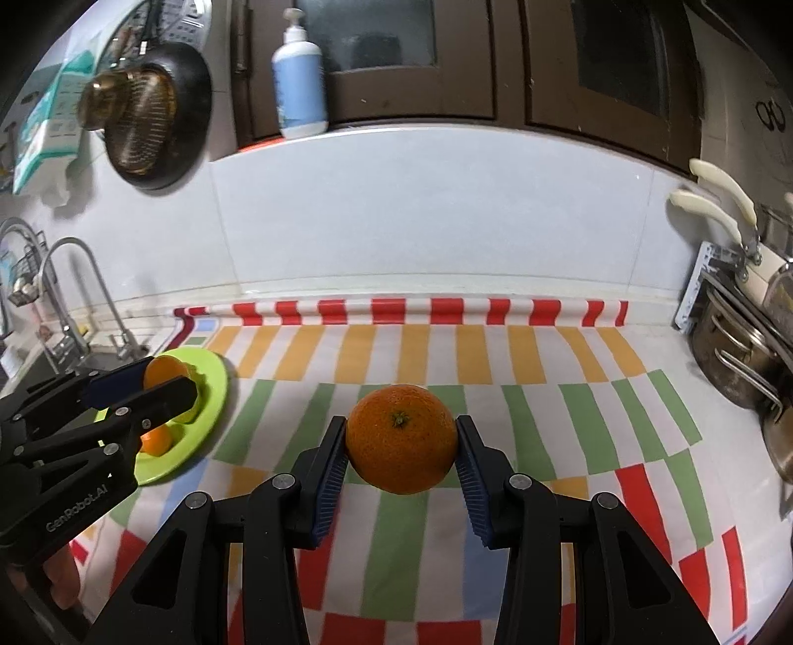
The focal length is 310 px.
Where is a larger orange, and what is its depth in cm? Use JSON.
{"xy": [400, 428], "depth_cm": 9.6}
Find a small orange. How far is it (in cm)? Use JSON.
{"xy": [158, 439], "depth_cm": 21.7}
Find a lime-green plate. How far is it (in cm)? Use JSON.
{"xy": [188, 435], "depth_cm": 24.3}
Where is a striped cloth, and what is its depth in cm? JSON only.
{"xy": [582, 413], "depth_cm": 26.5}
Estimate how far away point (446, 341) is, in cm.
36.8
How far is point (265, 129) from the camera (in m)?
0.320
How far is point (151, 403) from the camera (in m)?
0.104
